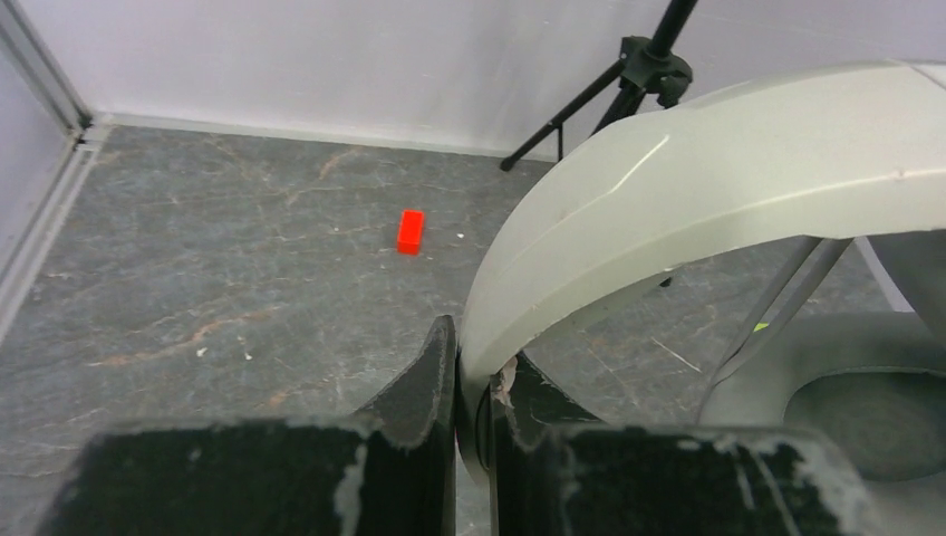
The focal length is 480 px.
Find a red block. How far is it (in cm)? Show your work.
Location: (412, 218)
Edge pixels: (407, 254), (413, 210)
Size in pixels = sqrt((413 - 407)^2 + (254 - 210)^2) = 44 px
Real size: about 5.7 cm
Depth = focal length * real size / size in pixels = 480 * 5.7 / 44 = 62.2 cm
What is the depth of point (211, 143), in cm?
64.6
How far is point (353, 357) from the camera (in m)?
0.523
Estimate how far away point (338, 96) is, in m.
0.656
